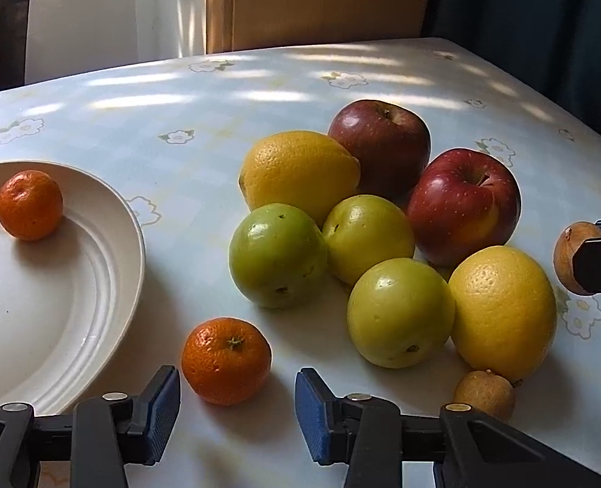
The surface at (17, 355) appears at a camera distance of 7 in.
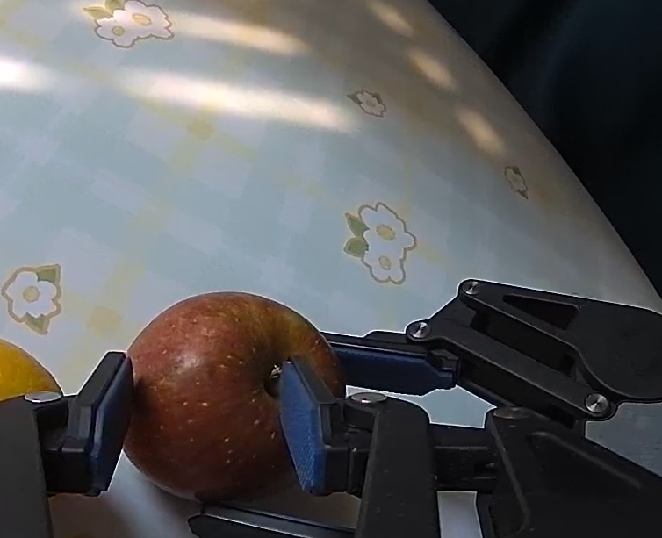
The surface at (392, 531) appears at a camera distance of 3 in.
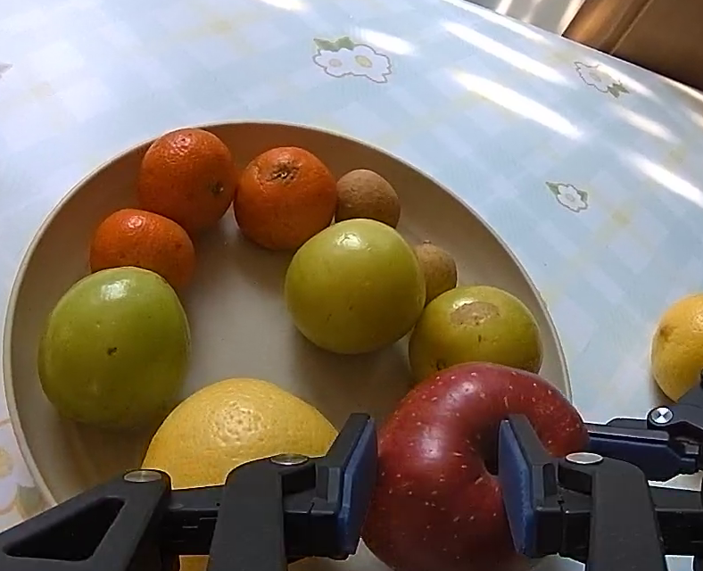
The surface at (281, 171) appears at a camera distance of 9 in.
